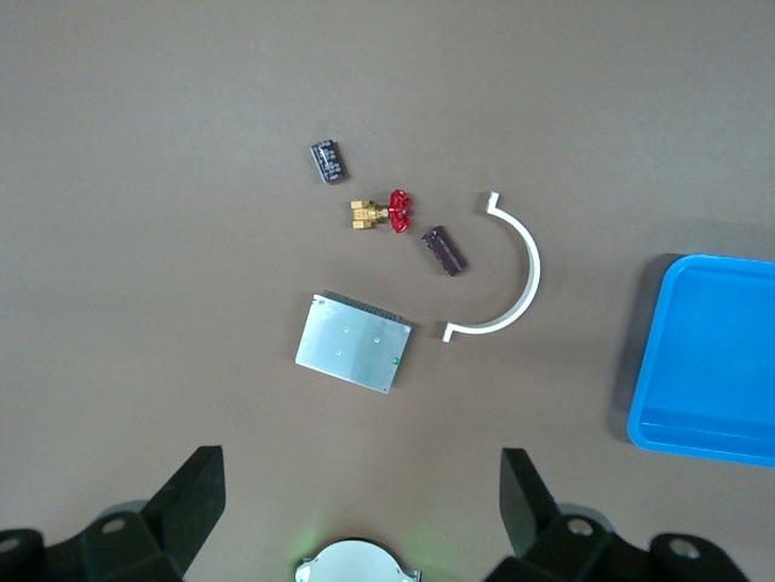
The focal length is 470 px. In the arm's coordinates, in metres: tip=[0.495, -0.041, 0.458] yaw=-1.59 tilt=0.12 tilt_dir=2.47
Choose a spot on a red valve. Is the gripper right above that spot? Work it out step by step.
Red valve: at (400, 209)
Where the gripper would land: (409, 278)
Error right in the image ≈ -0.008 m
Error up in the image ≈ 0.090 m
Image right, in the arm's axes = (cos(yaw), sin(yaw)) = (cos(-1.59), sin(-1.59)) = (-0.019, -1.000)
Image up, in the arm's axes = (-sin(yaw), cos(yaw)) = (1.000, -0.019)
Move = error right × image right + error up × image up = -0.008 × (-0.019, -1.000) + 0.090 × (1.000, -0.019) = (0.090, 0.006) m
Goal = tip + move = (0.495, -0.041) + (0.090, 0.006) = (0.585, -0.035) m
Length of the move = √(0.090² + 0.006²) = 0.090 m
Lined up (within 0.02 m)? 0.090 ≥ 0.02, so no
